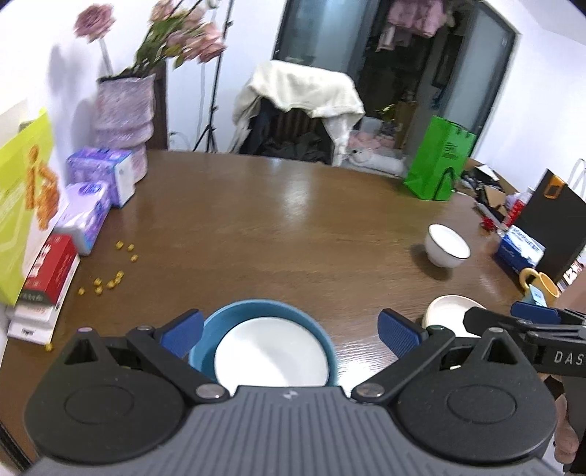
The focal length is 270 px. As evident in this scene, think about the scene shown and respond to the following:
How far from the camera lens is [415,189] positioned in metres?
0.860

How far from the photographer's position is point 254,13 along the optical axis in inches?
51.87

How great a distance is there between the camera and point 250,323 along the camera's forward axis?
28.4 cm

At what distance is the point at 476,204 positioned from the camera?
37.72 inches

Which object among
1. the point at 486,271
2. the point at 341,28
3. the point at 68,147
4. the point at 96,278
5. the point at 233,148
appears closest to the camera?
the point at 96,278

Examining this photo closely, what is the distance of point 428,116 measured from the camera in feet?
10.841

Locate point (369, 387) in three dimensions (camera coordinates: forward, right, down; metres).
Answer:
(0.060, 0.020, 0.036)

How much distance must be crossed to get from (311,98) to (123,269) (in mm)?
1317

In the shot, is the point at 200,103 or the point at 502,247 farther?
the point at 200,103

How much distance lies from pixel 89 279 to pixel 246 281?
0.844 feet

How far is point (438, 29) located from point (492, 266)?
4.148 meters

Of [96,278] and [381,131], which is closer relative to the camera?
[96,278]

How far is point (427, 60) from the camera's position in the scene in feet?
10.452

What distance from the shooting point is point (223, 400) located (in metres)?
0.056

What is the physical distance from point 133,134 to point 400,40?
3516mm

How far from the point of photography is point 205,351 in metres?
0.262

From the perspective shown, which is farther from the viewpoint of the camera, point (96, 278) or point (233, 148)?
point (233, 148)

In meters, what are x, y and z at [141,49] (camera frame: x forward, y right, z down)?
(0.350, -0.273, -0.355)

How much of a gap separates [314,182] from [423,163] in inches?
15.74

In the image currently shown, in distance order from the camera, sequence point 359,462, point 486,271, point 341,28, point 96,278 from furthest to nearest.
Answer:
point 341,28, point 486,271, point 96,278, point 359,462

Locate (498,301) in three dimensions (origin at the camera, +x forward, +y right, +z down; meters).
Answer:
(0.528, 0.516, 0.144)

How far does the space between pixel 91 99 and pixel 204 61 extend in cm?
30.5

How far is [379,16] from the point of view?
7.479ft
